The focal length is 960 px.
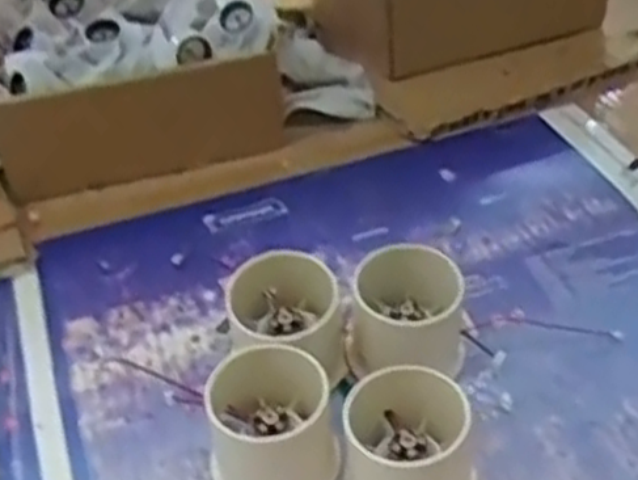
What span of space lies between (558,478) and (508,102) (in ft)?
0.953

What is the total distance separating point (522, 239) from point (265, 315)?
15.3cm

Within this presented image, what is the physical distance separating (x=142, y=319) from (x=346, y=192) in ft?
0.482

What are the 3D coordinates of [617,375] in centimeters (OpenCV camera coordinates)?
(14.3, 6.5, 45.2)

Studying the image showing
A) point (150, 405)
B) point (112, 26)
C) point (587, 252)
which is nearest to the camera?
point (150, 405)

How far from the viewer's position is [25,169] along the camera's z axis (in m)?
0.583

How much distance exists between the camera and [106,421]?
0.449 meters

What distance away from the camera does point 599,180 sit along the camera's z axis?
0.556 m

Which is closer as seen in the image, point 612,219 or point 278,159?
point 612,219

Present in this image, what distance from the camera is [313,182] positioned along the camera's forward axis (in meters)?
0.578

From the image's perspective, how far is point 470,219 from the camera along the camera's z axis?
537 mm

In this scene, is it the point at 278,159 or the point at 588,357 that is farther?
the point at 278,159

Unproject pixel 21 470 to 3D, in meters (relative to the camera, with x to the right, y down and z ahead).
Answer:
(-0.132, 0.103, 0.432)

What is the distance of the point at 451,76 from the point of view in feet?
2.099

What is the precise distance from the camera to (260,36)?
59.2 cm

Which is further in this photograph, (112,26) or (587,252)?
(112,26)

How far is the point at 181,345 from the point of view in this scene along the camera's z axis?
0.482 m

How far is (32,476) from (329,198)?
231 mm

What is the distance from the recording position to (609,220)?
529 millimetres

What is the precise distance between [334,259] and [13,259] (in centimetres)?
17.8

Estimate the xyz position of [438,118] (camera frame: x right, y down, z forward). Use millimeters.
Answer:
(76, -77, 607)

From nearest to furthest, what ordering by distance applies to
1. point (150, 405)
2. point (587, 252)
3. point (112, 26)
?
point (150, 405) → point (587, 252) → point (112, 26)

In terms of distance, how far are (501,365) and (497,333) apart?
0.86 inches
